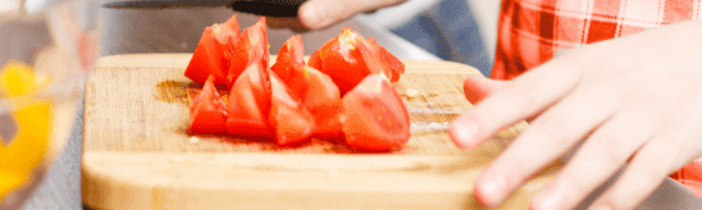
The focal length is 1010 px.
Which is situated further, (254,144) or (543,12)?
(543,12)

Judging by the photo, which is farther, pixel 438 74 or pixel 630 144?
pixel 438 74

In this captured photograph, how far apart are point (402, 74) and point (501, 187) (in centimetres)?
30

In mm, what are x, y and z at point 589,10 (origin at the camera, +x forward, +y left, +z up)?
(1070, -251, 99)

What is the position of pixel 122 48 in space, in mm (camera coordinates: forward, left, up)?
(1011, 232, 58)

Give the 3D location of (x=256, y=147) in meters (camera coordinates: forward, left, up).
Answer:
(0.62, 0.06, -0.03)

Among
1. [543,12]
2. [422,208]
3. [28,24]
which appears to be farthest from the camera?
[543,12]

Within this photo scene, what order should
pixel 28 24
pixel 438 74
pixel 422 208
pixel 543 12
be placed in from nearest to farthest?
pixel 28 24, pixel 422 208, pixel 438 74, pixel 543 12

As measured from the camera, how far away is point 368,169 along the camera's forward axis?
0.60 m

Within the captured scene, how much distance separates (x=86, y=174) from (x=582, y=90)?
0.98 feet

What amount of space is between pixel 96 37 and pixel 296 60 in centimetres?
24

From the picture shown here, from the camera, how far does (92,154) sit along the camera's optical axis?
0.59 metres

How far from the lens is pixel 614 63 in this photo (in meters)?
0.63

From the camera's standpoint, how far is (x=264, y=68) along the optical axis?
0.68 m

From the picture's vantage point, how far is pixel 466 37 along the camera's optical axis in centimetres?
196

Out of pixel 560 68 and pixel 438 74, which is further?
pixel 438 74

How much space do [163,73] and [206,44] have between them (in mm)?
74

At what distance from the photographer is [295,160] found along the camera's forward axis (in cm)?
60

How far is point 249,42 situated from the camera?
2.41ft

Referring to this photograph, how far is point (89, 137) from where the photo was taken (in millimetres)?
622

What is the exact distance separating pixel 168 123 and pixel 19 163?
0.26m

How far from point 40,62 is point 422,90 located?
43 centimetres

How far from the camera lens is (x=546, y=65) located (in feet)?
2.03
